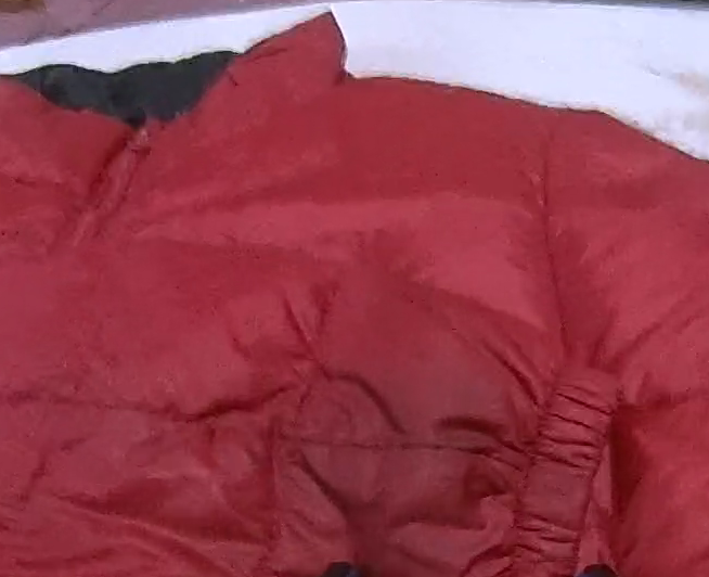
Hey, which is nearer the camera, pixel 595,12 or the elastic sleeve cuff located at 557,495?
The elastic sleeve cuff located at 557,495.
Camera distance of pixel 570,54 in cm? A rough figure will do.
42 centimetres.
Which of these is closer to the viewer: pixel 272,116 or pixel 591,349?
Pixel 591,349.
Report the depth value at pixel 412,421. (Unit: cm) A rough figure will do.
16 centimetres.
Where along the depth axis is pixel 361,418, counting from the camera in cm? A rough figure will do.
17 centimetres.
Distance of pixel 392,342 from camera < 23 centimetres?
Yes.
